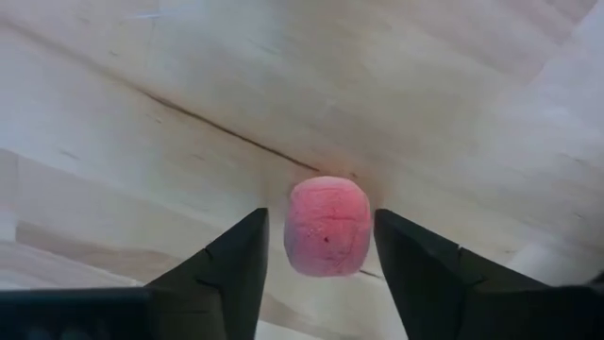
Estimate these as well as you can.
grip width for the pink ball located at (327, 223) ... 28mm
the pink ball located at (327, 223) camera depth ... 98mm
